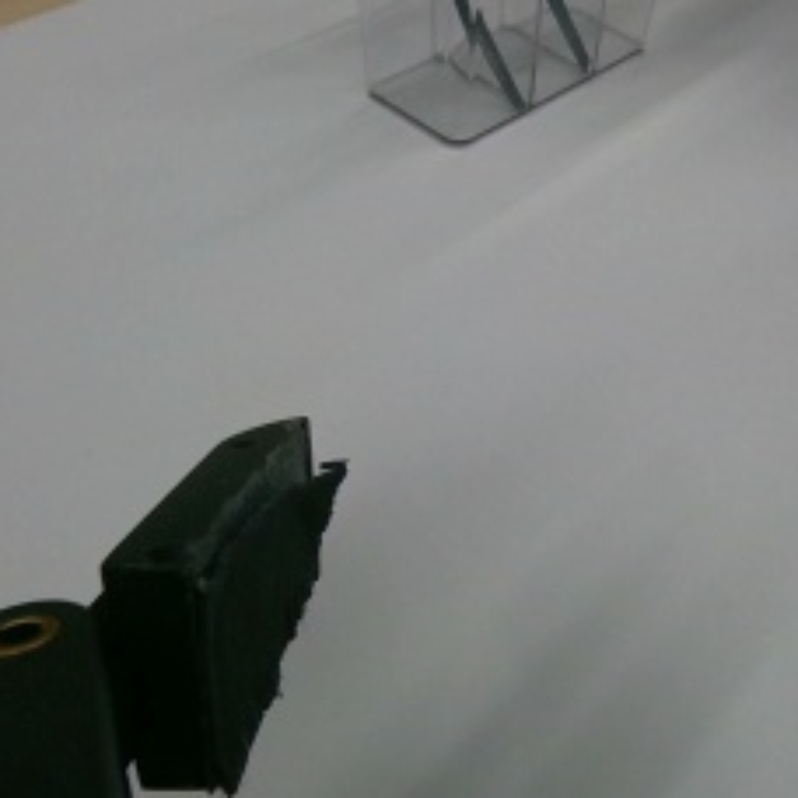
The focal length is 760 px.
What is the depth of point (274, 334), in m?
0.242
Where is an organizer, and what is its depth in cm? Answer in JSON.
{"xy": [470, 61], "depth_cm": 29.8}
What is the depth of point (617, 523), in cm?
21.0
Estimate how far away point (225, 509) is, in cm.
7.6
